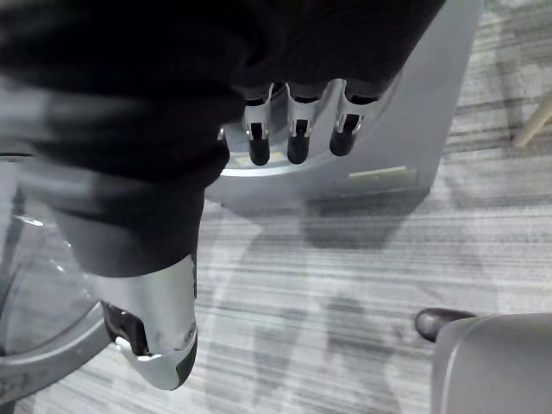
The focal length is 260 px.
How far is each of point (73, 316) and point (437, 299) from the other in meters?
0.637

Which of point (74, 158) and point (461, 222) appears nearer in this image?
point (74, 158)

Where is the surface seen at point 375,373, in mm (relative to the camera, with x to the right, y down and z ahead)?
(208, 309, 513)

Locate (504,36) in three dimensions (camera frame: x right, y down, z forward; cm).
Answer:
(48.7, -37.5, 53.0)

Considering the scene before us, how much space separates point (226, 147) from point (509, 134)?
65.0 cm

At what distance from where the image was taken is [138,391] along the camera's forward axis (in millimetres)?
757

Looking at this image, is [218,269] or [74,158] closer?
[74,158]

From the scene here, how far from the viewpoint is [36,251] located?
35.1cm

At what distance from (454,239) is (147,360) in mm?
562

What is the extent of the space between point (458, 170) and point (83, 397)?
1.252 meters

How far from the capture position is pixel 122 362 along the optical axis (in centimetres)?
80.6

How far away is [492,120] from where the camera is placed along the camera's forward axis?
51.1 cm

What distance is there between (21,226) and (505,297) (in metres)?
0.749

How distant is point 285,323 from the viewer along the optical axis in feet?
2.008

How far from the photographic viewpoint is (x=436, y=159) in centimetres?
40.5

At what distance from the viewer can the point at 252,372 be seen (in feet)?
2.044

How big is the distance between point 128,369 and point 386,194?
0.884 meters

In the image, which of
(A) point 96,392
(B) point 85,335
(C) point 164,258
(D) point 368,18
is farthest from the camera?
(A) point 96,392

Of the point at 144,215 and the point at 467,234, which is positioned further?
the point at 467,234

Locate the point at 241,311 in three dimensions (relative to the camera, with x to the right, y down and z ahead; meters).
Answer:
(-0.072, 0.243, 0.667)

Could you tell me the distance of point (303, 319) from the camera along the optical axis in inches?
23.44

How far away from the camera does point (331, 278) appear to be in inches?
23.10

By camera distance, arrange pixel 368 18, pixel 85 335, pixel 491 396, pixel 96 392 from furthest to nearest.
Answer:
pixel 96 392 → pixel 85 335 → pixel 491 396 → pixel 368 18
